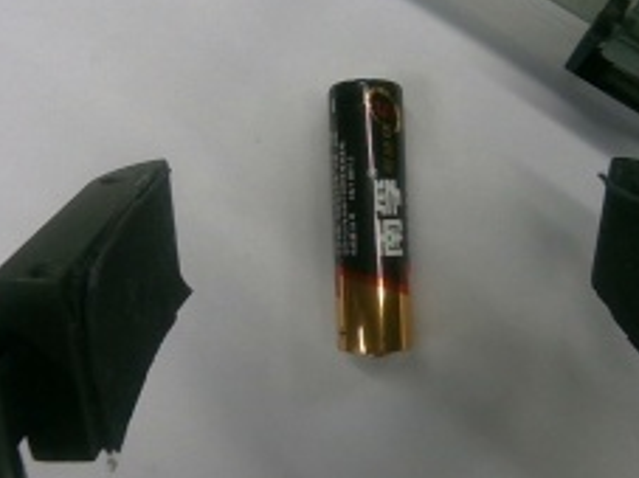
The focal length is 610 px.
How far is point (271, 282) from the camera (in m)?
0.123
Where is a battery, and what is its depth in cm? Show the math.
Location: (375, 327)
Endpoints: (366, 79), (374, 355)
Size in pixels = sqrt((374 - 366)^2 + (355 - 79)^2) = 276 px
Real size: about 4.9 cm
Distance = focal length * real size / size in pixels = 610 * 4.9 / 276 = 10.8 cm
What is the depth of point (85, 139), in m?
0.130
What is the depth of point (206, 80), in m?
0.127
